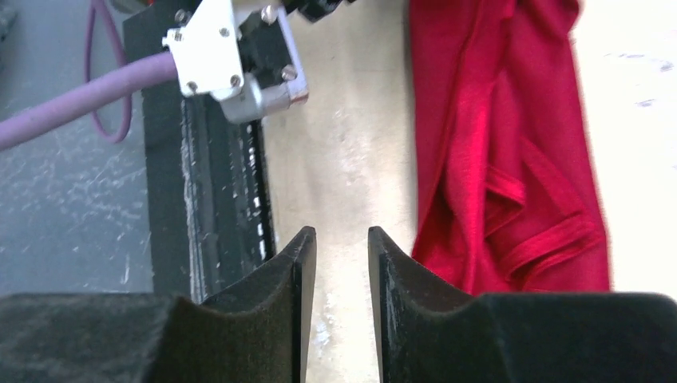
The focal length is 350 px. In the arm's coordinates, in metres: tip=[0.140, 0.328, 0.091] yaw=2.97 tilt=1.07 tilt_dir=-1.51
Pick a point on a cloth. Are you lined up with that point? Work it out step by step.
Cloth: pixel (511, 237)
Spot straight below the gripper: (389, 235)
Offset right in the picture ≈ 0.069 m
Offset up in the picture ≈ -0.002 m
Picture right, in the arm's axes = (cos(yaw), sin(yaw)) = (cos(2.97), sin(2.97)) = (-0.985, 0.171)
Picture up, in the arm's axes = (-sin(yaw), cos(yaw)) = (-0.171, -0.985)
Move = offset right × picture right + offset up × picture up = 0.069 × (-0.985, 0.171) + (-0.002) × (-0.171, -0.985) = (-0.068, 0.014) m
New position = tip + move = (0.140, 0.328) + (-0.068, 0.014) = (0.072, 0.342) m
Distance to move = √((-0.068)² + 0.014²) = 0.069 m
Lined up (within 0.02 m)? 0.069 ≥ 0.02, so no
